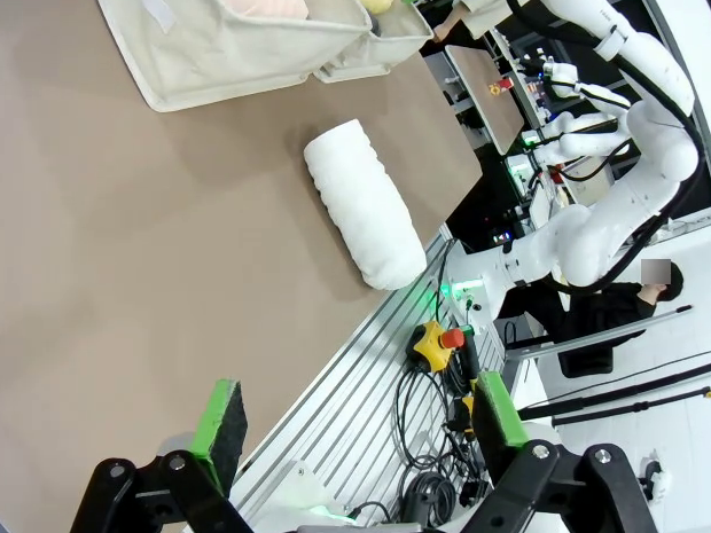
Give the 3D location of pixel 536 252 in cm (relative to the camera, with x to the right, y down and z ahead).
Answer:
(42.4, -3.3, 91.6)

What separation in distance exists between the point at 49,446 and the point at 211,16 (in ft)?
1.13

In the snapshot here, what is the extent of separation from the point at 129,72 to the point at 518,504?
445 mm

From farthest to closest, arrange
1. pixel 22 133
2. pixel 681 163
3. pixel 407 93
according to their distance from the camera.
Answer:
pixel 407 93
pixel 681 163
pixel 22 133

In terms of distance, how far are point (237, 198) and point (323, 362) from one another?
19.5cm

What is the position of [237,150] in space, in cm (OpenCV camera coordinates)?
(-12.7, -12.6, 42.9)

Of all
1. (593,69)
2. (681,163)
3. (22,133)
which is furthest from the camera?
(593,69)

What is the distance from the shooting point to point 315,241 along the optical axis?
486 mm

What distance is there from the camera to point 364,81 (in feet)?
2.33

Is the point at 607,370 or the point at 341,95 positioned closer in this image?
the point at 341,95

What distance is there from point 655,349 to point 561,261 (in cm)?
235.3

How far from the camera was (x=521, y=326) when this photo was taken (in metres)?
3.07

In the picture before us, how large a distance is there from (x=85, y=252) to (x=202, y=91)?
207 millimetres

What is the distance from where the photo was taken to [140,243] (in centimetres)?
31.4

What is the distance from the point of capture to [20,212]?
0.771 feet

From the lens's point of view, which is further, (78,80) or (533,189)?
(533,189)

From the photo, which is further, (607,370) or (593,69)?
(593,69)

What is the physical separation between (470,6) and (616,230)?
1481 mm

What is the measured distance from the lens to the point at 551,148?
182.4 cm

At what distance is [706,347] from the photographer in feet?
6.75

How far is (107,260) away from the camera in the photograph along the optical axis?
28.6 centimetres

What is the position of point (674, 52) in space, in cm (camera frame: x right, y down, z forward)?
(295.3, -199.1, 264.3)

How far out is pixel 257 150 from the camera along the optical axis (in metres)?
0.45
